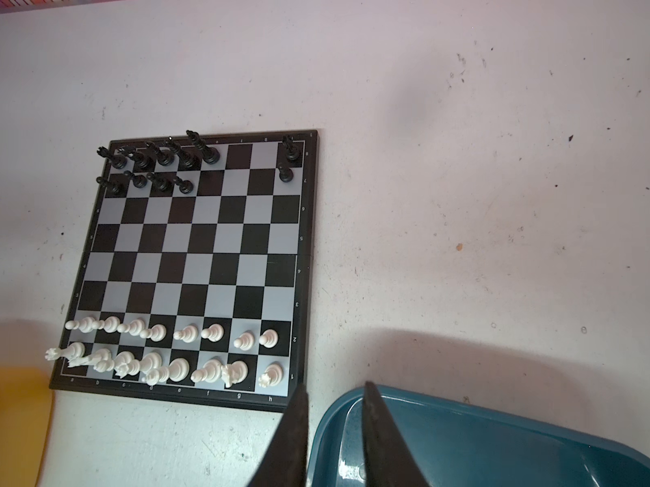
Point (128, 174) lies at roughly 32.5 centimeters from the camera.
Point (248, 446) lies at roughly 27.1 centimeters from the camera.
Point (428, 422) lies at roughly 24.6 centimeters from the camera.
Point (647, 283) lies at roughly 24.7 centimeters from the camera.
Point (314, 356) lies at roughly 27.9 centimeters from the camera.
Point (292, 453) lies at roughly 6.5 centimeters from the camera.
